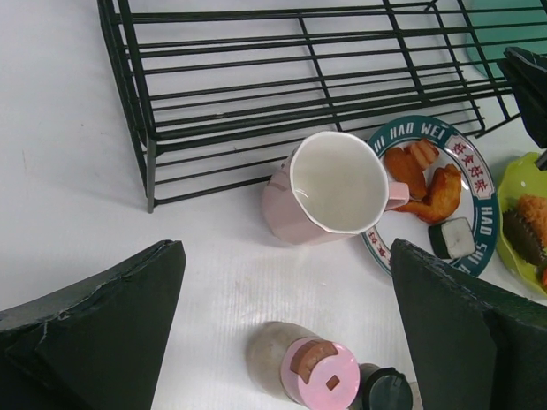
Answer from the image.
Trimming the image upward from its lower edge, which of the pink-capped jar or the pink mug is the first to be trimmed off?

The pink-capped jar

Picture a shutter sliding up over the image from the bottom. Which gets covered first: the pink mug or the pink-capped jar?

The pink-capped jar

